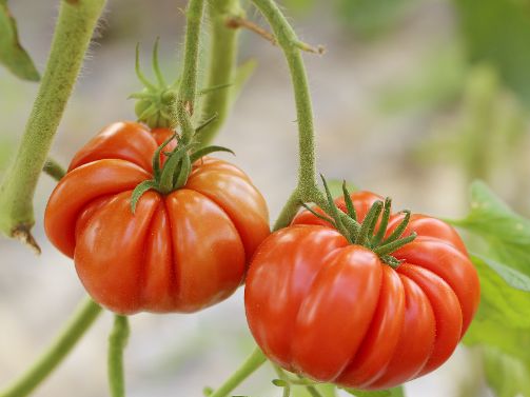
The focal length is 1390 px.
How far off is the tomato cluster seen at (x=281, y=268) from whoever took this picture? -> About 470 millimetres
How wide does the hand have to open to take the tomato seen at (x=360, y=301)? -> About 79 millimetres
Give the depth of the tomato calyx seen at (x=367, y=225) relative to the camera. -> About 480 millimetres
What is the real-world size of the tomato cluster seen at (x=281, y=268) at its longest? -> About 149 millimetres
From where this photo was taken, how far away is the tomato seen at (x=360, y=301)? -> About 465 millimetres
